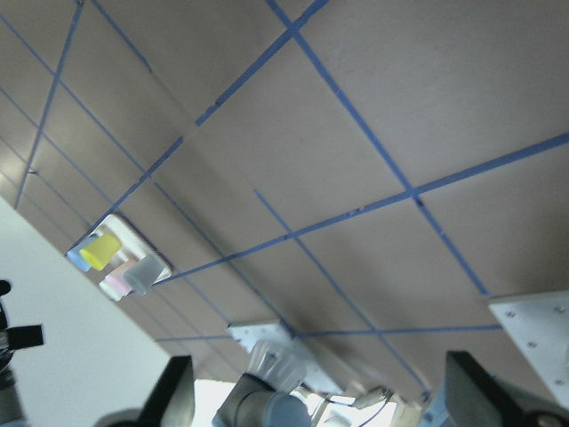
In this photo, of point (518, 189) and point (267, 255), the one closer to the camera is point (518, 189).
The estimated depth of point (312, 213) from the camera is 64.1 centimetres.
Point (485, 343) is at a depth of 62.1 centimetres.
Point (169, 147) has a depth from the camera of 72.7 centimetres.
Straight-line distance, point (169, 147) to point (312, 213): 28.6 centimetres.
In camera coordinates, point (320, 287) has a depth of 76.3 centimetres.
